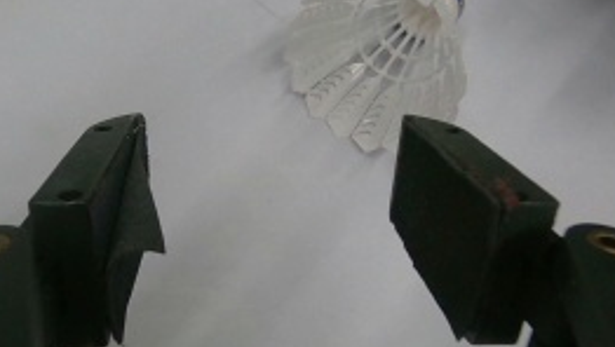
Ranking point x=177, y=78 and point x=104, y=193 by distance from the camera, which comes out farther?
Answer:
Point x=177, y=78.
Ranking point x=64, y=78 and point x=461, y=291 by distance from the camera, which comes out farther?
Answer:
Point x=64, y=78.
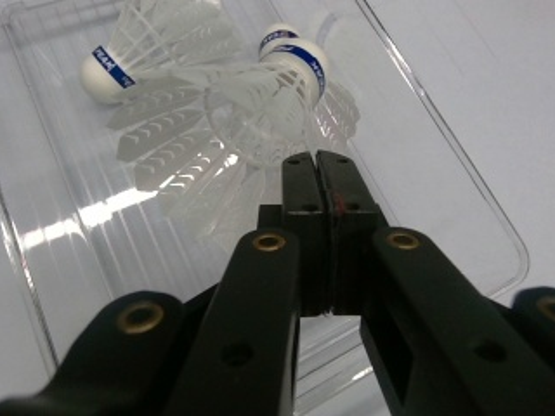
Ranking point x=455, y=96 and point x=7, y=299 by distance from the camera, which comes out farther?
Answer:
Point x=455, y=96.
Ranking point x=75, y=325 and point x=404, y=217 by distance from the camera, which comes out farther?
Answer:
Point x=404, y=217.
